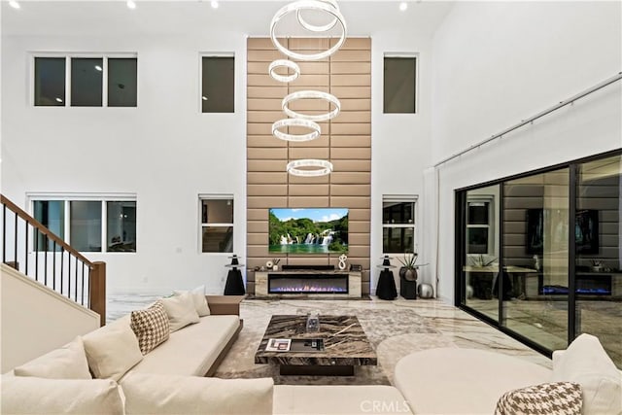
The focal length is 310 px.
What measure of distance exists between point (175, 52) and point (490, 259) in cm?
739

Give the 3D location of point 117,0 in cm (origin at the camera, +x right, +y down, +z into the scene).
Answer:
(-360, -384, 582)

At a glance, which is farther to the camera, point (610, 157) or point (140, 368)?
point (610, 157)

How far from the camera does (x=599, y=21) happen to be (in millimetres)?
2951

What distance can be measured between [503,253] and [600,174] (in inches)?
67.9

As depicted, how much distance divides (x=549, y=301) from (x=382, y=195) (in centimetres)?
369

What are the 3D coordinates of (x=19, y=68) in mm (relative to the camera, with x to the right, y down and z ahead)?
(-6352, -3033, 6848)

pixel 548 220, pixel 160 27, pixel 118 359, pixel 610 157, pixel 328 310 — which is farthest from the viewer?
pixel 160 27

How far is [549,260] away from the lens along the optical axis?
365cm

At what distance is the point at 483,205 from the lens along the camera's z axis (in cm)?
505

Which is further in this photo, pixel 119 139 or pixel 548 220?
pixel 119 139

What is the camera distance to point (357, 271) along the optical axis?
6.41m

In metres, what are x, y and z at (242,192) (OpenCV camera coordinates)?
(-1.48, -0.32, 6.79)

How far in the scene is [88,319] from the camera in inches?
128

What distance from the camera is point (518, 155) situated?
405 centimetres

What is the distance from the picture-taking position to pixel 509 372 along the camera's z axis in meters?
2.30

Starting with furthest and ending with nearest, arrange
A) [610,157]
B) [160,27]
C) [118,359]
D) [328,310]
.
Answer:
[160,27], [328,310], [610,157], [118,359]

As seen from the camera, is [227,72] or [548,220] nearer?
[548,220]

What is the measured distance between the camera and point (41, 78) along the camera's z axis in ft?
22.9

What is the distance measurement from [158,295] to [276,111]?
458 cm

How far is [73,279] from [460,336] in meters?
7.58

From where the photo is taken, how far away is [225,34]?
685 centimetres

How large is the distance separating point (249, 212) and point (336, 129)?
262 cm
